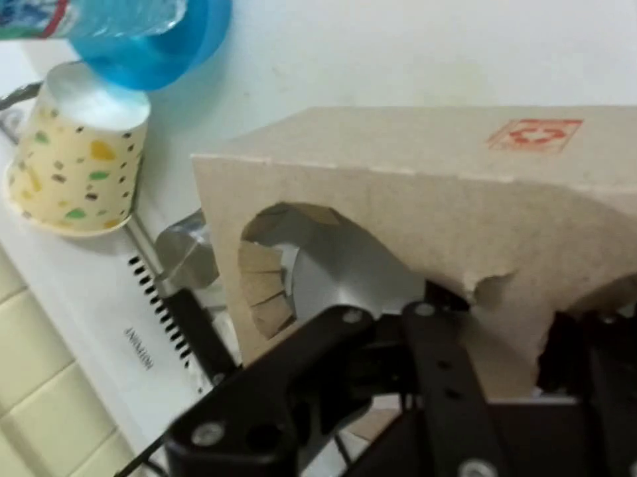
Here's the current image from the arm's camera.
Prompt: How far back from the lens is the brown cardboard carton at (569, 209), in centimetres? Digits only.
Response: 10.8

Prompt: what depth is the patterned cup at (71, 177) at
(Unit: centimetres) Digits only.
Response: 32.2

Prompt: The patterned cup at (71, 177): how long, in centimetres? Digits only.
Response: 11.5

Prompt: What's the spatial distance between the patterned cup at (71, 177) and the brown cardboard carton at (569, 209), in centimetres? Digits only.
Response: 31.9

